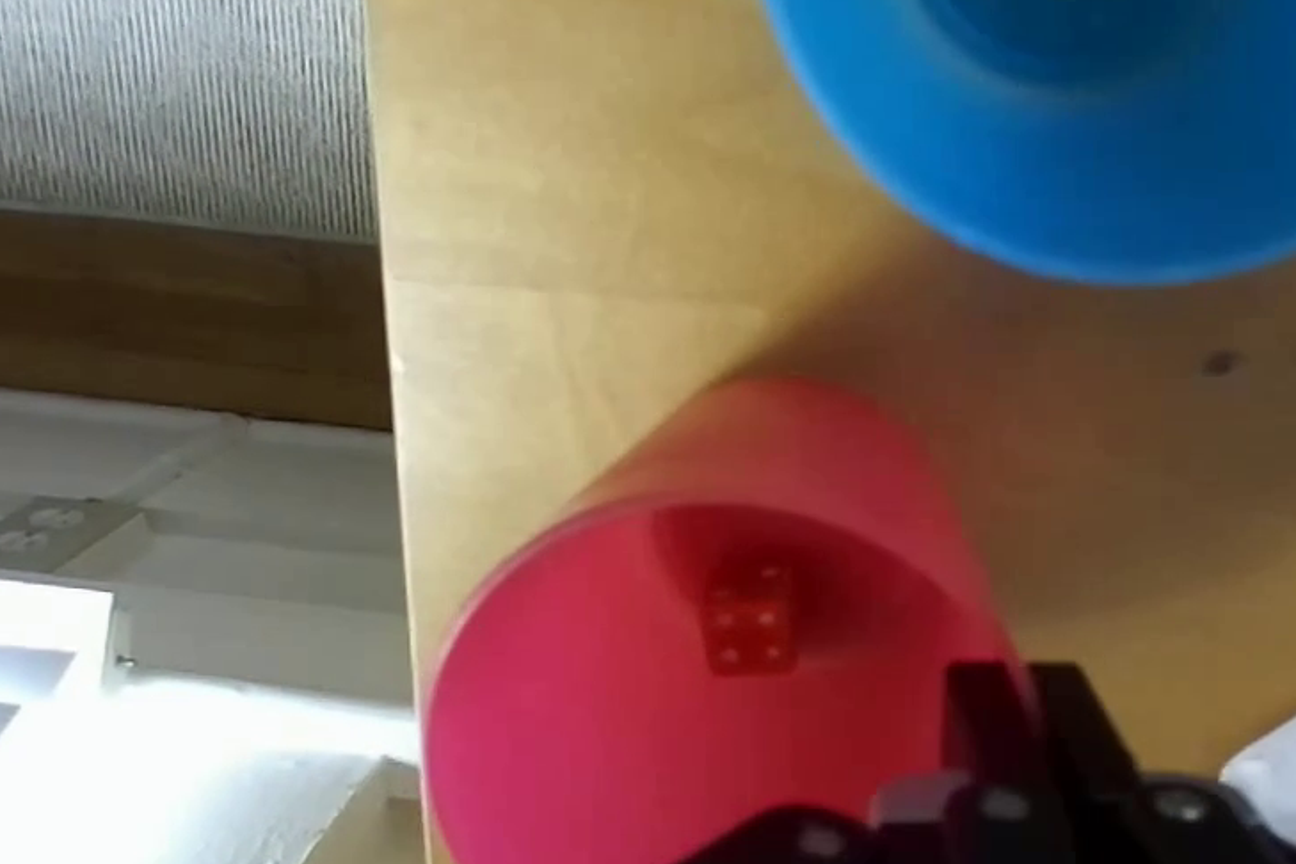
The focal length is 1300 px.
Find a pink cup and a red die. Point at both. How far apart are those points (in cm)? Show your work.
Pink cup: pixel (608, 749), depth ≈ 21.0 cm
Red die: pixel (751, 589), depth ≈ 23.0 cm
Offset across the image ≈ 3.5 cm
Depth offset = 23.0 − 21.0 = 2.0 cm
Straight-line distance = √(offset across the image² + depth offset²) = √(3.5² + 2.0²) = 4.0 cm
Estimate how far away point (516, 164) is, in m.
0.210
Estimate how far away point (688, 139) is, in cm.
20.7
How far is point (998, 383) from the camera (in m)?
0.219
